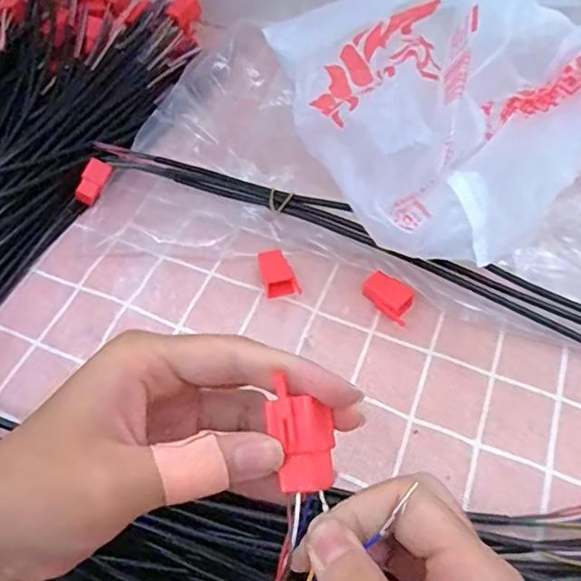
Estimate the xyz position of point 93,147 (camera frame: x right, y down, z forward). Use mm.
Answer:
(-153, -111, 436)

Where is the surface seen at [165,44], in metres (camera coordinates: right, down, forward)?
(-0.111, -0.218, 0.498)

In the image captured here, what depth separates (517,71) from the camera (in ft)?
1.264

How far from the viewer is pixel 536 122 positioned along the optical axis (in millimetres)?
370

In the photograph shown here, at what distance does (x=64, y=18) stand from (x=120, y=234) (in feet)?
0.702

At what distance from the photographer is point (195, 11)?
0.524 meters

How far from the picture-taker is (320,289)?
39.3cm

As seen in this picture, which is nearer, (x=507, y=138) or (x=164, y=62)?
(x=507, y=138)

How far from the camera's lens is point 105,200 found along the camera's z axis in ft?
1.401

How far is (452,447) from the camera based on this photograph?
0.332 meters

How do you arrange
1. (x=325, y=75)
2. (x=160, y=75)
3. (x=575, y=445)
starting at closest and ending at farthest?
(x=575, y=445)
(x=325, y=75)
(x=160, y=75)

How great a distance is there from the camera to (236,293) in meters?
0.394

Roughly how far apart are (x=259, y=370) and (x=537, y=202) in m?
0.230

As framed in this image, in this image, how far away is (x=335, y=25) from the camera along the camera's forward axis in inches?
14.98

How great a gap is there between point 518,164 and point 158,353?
25.4 cm

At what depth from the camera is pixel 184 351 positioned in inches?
7.49

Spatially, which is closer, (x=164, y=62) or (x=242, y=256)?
(x=242, y=256)

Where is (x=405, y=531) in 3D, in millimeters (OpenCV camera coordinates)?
(36, 76, 182)

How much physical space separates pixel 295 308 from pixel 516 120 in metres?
0.189

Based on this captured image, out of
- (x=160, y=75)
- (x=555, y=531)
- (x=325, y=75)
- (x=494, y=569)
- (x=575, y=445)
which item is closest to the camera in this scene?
(x=494, y=569)

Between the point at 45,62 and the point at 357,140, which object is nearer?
the point at 357,140

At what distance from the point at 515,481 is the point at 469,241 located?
136 millimetres

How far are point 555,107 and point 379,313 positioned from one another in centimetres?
17.9
